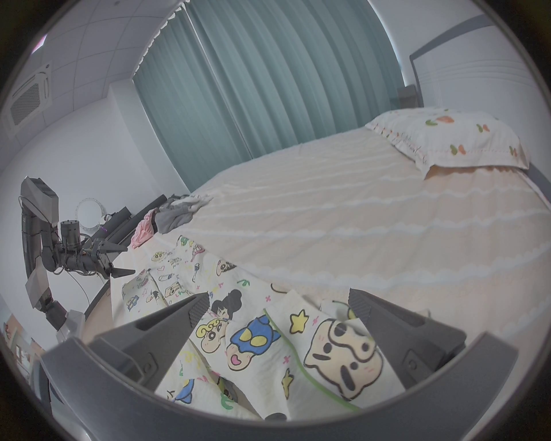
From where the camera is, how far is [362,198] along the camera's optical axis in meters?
0.247

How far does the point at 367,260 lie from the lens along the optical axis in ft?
0.503

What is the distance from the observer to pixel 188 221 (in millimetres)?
567

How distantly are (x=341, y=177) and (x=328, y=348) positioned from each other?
35.6cm

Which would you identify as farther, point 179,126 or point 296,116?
point 179,126

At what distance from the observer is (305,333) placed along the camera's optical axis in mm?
109

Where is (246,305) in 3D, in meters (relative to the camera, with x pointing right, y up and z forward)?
(-0.033, -0.099, 0.160)

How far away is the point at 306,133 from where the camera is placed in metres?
1.279

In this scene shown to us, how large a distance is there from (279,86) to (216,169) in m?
1.309

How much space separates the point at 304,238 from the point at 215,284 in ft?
0.512

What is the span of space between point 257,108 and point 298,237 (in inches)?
61.14

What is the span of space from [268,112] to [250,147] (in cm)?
43.7

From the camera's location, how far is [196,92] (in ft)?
4.226

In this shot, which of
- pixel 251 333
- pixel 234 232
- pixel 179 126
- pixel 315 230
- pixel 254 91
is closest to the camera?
pixel 251 333

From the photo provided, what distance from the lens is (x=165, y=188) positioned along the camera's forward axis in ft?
7.172

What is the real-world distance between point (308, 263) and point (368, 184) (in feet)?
0.711

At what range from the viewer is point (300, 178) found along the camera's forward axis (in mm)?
453

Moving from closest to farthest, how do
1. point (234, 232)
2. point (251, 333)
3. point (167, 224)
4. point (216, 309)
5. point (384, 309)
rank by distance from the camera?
1. point (384, 309)
2. point (251, 333)
3. point (216, 309)
4. point (234, 232)
5. point (167, 224)

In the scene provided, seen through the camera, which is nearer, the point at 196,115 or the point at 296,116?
the point at 296,116

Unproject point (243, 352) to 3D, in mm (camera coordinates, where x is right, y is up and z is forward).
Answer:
(-28, -116, 103)

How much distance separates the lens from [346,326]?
0.324ft

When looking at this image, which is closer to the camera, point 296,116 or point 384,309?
point 384,309

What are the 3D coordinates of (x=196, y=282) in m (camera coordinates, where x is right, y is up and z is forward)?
(-0.138, -0.108, 0.231)
